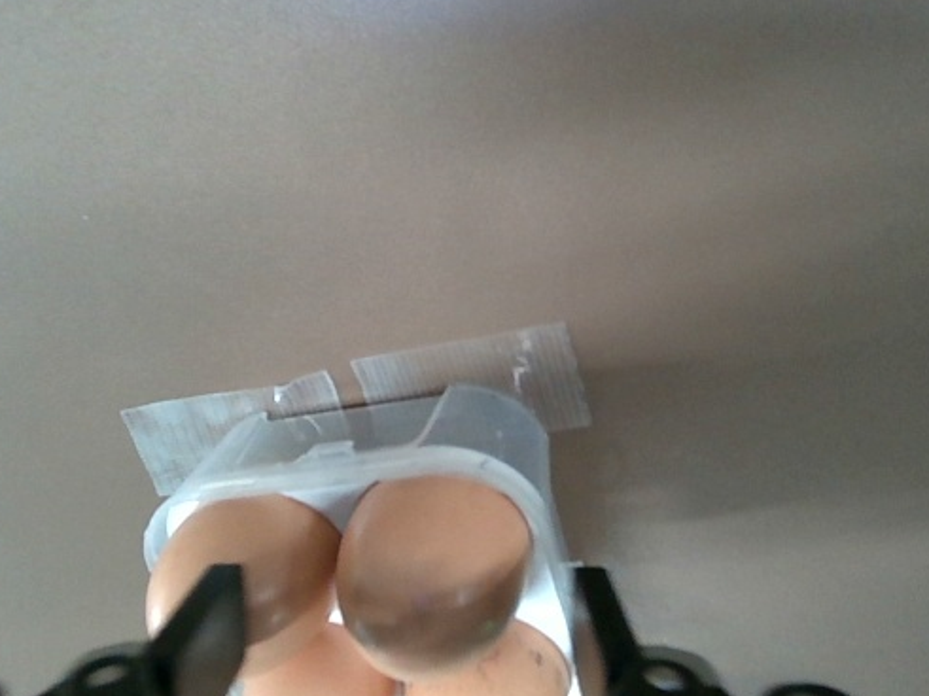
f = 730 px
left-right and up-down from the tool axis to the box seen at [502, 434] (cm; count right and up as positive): [+2, +3]
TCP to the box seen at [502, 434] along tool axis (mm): 13
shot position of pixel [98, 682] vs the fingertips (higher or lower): lower
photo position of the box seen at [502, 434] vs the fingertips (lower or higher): higher
